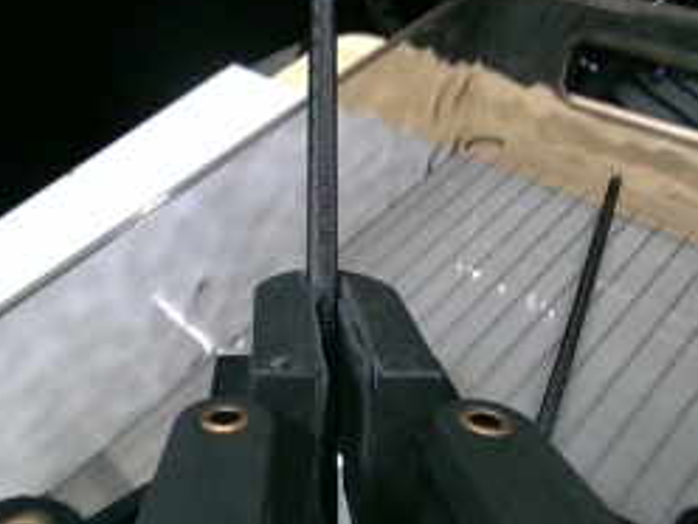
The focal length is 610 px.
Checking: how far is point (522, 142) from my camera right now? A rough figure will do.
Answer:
29 centimeters
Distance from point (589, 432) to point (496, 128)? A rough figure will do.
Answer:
15 centimeters
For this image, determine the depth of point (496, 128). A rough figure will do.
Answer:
29 centimeters
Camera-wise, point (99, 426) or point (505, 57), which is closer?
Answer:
point (99, 426)
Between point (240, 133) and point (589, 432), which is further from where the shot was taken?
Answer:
point (240, 133)
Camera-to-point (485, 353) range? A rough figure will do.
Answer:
22 centimeters
